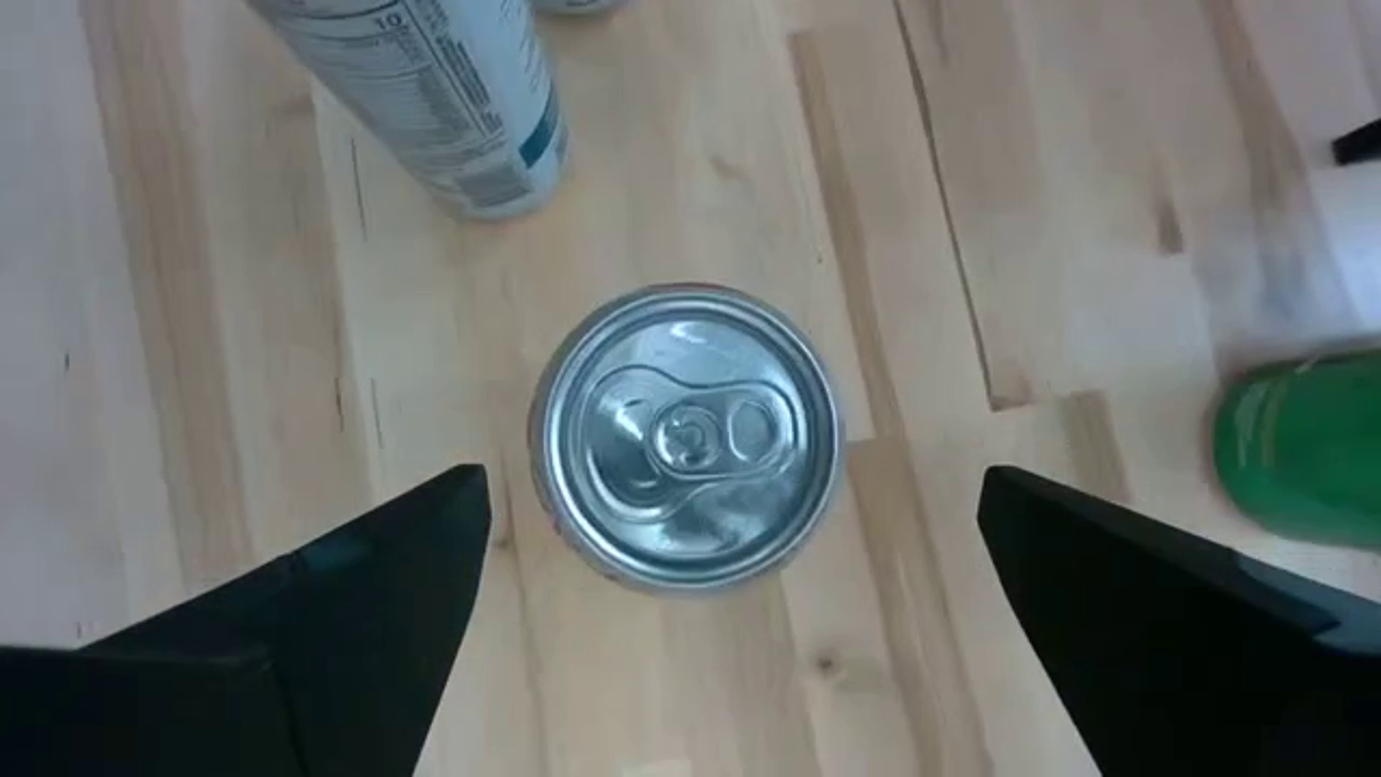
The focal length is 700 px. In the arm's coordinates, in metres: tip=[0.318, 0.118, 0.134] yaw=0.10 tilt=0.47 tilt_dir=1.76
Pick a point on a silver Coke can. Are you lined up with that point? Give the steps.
Silver Coke can: at (687, 439)
Spot straight below the gripper: (748, 493)
Offset right in the image ≈ -0.011 m
Offset up in the image ≈ 0.009 m
Image right, in the arm's axes = (cos(yaw), sin(yaw)) = (cos(0.10), sin(0.10)) = (0.995, 0.100)
Image up, in the arm's axes = (-sin(yaw), cos(yaw)) = (-0.100, 0.995)
Move = offset right × image right + offset up × image up = -0.011 × (0.995, 0.100) + 0.009 × (-0.100, 0.995) = (-0.012, 0.008) m
Target = tip + move = (0.318, 0.118) + (-0.012, 0.008) = (0.306, 0.126) m
Length of the move = √((-0.012)² + 0.008²) = 0.014 m
Lined up (within 0.02 m)? 0.014 < 0.02, so yes
